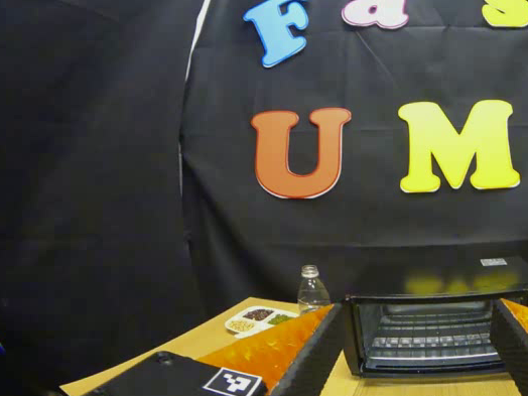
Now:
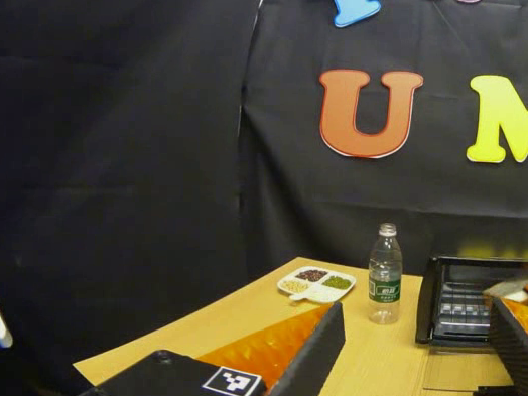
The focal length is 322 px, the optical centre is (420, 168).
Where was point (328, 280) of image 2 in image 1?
[274, 318]
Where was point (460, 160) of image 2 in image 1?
[395, 192]
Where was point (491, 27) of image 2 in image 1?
[416, 52]
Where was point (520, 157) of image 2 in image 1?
[456, 183]
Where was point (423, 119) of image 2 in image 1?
[354, 154]
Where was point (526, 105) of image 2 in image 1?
[457, 129]
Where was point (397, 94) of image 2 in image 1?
[326, 131]
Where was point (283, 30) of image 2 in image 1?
[216, 74]
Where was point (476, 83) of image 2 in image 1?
[404, 112]
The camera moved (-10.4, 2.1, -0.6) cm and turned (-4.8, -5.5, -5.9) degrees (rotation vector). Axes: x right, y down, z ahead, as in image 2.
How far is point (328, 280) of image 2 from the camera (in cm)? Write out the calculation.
Same point in image 1: (274, 318)
Lens distortion: too large to triangulate
Depth ~ 68.6 cm
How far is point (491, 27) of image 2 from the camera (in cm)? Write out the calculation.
Same point in image 1: (416, 52)
Lens distortion: too large to triangulate
Depth ~ 94.0 cm
